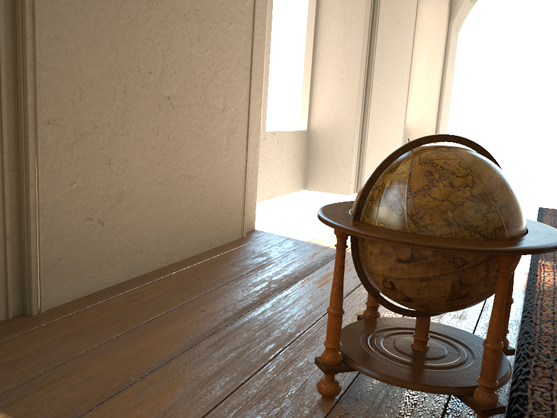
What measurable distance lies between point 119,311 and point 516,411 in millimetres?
2683

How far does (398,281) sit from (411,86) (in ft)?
51.6

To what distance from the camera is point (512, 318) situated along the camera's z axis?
458cm

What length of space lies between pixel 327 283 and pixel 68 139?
2.52m

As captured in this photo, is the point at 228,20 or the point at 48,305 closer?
the point at 48,305

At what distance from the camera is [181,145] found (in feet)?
17.6

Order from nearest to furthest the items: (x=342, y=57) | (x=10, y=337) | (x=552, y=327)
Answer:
(x=10, y=337) < (x=552, y=327) < (x=342, y=57)

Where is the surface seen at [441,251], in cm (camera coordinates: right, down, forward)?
(71, 19, 254)

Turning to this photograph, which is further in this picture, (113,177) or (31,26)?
(113,177)

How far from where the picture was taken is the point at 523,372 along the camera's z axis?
139 inches

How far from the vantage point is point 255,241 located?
6.60 meters

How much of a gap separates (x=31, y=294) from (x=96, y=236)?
71 centimetres

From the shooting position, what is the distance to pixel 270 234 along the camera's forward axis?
701cm

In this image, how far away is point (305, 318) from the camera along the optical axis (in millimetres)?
4257

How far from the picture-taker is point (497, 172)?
289 centimetres

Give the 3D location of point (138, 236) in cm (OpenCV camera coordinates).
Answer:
(-122, 24, 494)

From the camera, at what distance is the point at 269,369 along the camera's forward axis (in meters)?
3.39

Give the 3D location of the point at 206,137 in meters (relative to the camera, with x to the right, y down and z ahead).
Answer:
(-0.72, -0.71, 5.75)

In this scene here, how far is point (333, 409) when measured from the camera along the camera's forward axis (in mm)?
2986

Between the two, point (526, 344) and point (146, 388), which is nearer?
point (146, 388)

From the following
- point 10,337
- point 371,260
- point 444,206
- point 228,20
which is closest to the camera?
point 444,206

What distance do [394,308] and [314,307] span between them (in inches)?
56.7

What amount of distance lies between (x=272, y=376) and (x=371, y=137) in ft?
27.6
